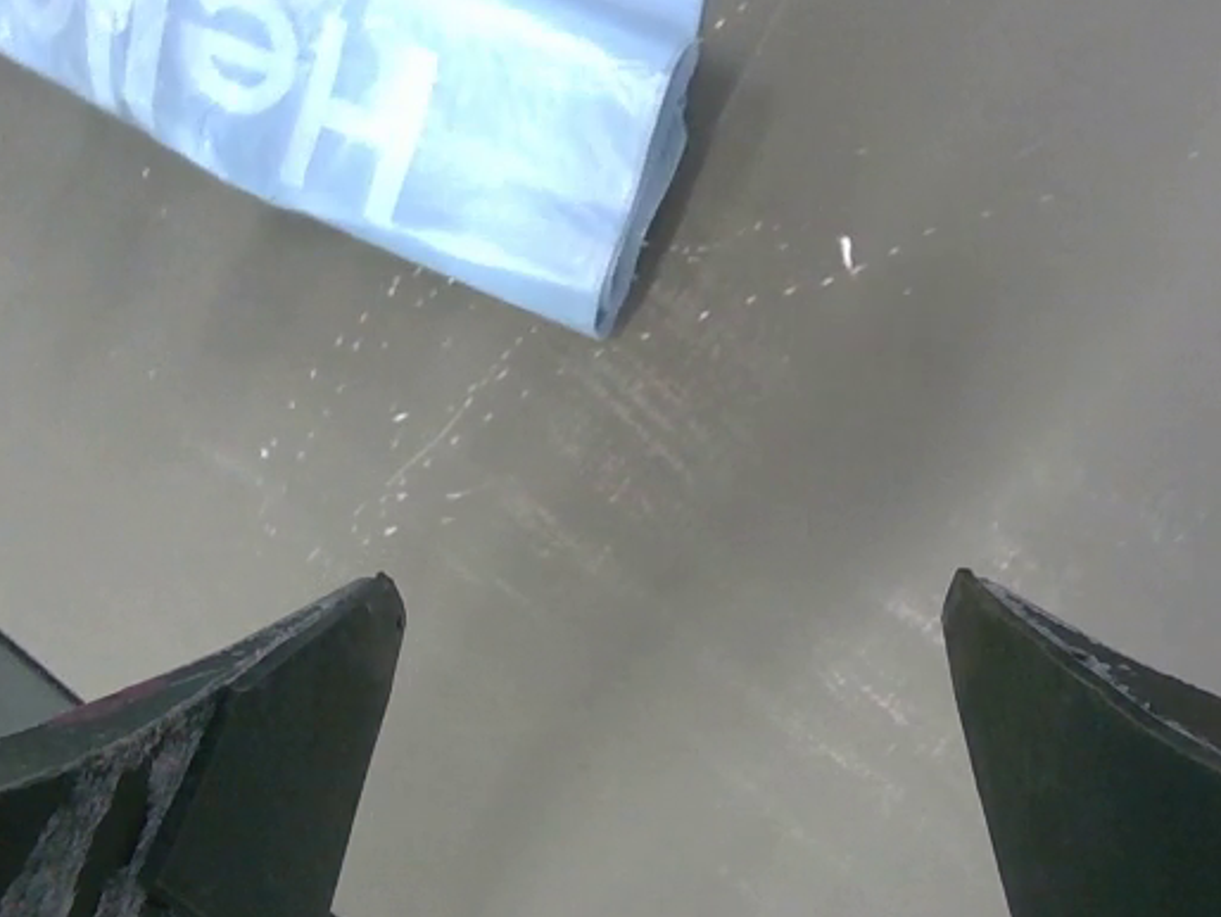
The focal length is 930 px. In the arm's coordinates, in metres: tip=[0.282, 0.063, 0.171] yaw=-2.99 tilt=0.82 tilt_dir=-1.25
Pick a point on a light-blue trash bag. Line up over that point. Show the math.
Light-blue trash bag: at (473, 115)
Going straight down, the gripper lands at: (765, 500)
Gap right in the picture: about -0.092 m
Gap up in the picture: about 0.122 m
Picture right, in the arm's axes = (cos(yaw), sin(yaw)) = (cos(-2.99), sin(-2.99)) = (-0.989, -0.151)
Picture up, in the arm's axes = (-sin(yaw), cos(yaw)) = (0.151, -0.989)
Move = gap right * picture right + gap up * picture up = -0.092 * (-0.989, -0.151) + 0.122 * (0.151, -0.989) = (0.109, -0.107) m
Target = tip + move = (0.282, 0.063) + (0.109, -0.107) = (0.391, -0.044) m
Distance to move = sqrt(0.109^2 + (-0.107)^2) = 0.153 m
Already lined up (within 0.02 m)? 0.153 >= 0.02, so no
